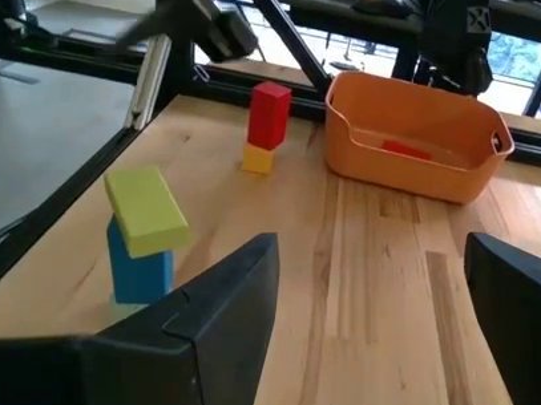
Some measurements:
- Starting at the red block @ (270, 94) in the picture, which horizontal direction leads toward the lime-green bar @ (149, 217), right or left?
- left
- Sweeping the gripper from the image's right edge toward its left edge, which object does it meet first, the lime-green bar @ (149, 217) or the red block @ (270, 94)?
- the red block
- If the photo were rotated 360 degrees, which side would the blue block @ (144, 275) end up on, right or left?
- left
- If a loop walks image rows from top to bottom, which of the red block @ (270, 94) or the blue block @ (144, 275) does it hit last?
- the blue block
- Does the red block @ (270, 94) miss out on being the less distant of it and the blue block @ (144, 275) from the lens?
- yes
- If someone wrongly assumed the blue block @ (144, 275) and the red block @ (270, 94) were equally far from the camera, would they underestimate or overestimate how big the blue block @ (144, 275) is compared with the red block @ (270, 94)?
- overestimate
